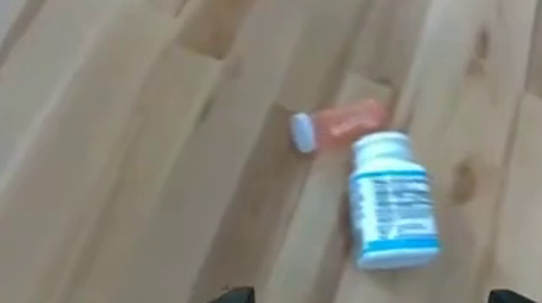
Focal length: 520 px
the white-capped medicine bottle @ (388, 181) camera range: 32.4 cm
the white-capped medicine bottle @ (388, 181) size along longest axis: 8.8 cm
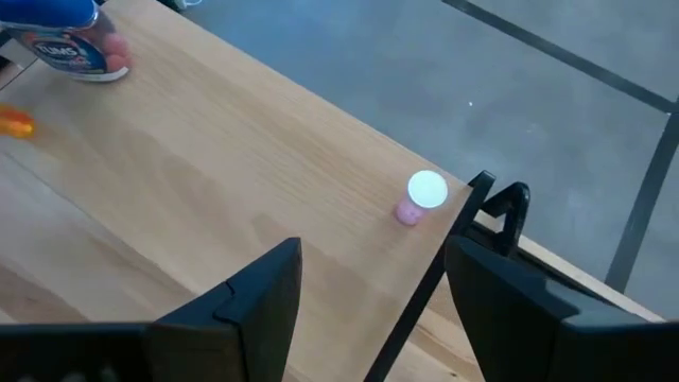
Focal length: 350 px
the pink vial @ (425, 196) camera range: 22.7 cm
